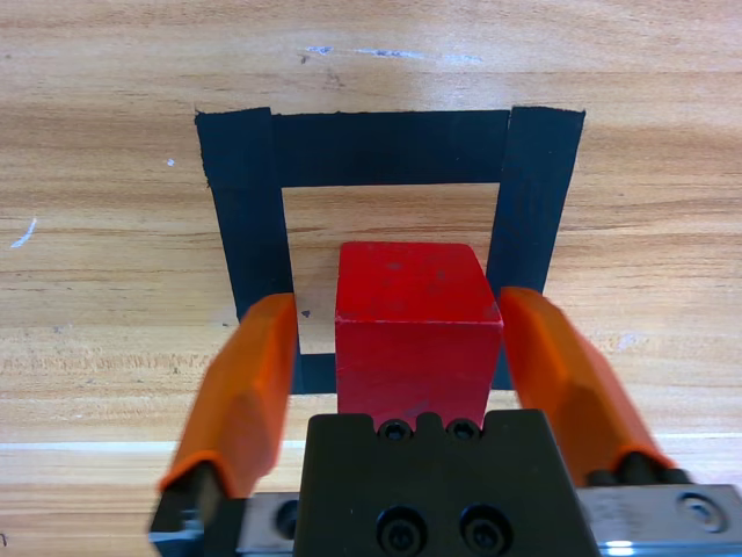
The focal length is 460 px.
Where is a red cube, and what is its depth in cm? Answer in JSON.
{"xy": [417, 337], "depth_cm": 10.5}
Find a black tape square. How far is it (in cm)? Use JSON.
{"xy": [388, 150], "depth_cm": 12.4}
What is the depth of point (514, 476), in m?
0.07
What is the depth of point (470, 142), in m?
0.12
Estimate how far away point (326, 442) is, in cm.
7.5
